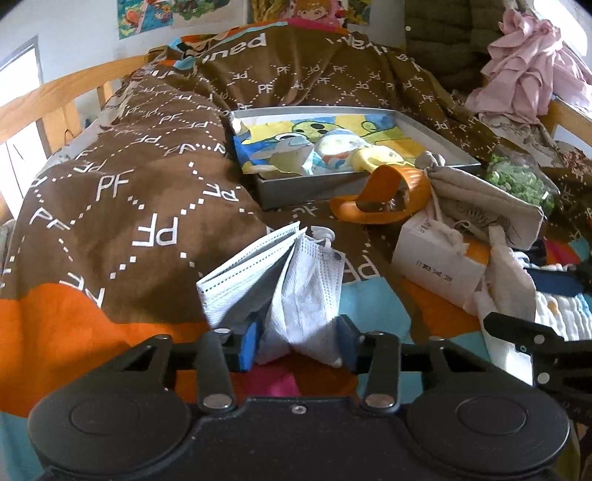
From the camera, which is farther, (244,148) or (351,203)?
(244,148)

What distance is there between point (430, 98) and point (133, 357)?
2.364 ft

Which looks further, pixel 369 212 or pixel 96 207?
pixel 369 212

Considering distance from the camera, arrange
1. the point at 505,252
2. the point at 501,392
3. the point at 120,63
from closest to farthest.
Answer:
1. the point at 501,392
2. the point at 505,252
3. the point at 120,63

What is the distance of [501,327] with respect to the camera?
0.447 feet

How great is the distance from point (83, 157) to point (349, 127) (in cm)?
44.7

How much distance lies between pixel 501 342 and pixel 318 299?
0.452ft

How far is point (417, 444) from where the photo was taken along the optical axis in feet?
0.14

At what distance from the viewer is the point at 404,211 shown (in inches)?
8.71

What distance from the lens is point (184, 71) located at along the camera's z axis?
628mm

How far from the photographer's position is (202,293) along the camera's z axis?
13.2 cm

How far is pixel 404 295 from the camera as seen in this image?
0.617 feet

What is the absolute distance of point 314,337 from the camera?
5.30 inches

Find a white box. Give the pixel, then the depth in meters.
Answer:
[437,262], 0.200 meters

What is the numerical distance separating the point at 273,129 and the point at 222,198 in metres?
0.28

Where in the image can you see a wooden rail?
[55,88]

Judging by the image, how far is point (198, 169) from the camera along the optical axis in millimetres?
243

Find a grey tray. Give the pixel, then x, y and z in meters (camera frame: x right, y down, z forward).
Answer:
(296, 188), at (-0.004, -0.070, 0.284)

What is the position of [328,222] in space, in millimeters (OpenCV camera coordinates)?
(27, -32, 264)

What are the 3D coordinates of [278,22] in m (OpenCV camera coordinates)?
(-0.063, -0.697, 0.608)
